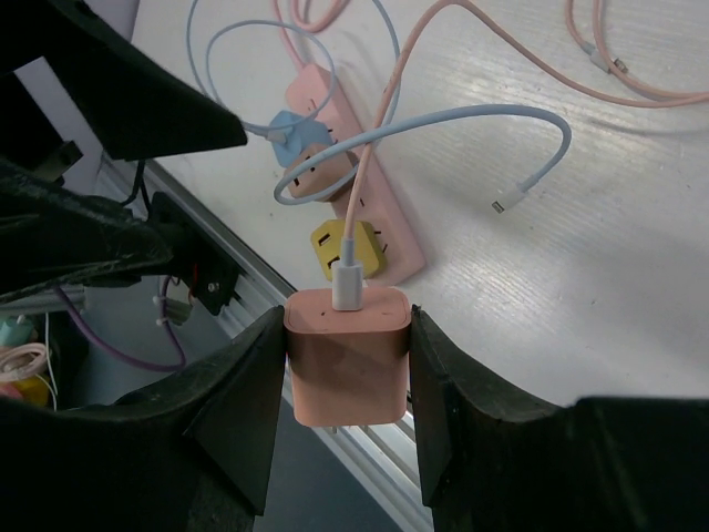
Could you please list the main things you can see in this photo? Gripper jaws, charger, cables, power strip, plugs, table
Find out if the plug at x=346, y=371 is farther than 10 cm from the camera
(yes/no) yes
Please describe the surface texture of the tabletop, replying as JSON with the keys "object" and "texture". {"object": "tabletop", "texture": "faint streaks with a soft sheen"}
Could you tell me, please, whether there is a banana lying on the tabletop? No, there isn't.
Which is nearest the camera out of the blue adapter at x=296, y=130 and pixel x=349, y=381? pixel x=349, y=381
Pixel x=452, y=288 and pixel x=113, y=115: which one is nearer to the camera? pixel x=113, y=115
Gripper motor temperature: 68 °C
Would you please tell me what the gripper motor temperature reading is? 68 °C
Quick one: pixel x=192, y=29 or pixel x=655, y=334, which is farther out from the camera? pixel x=192, y=29
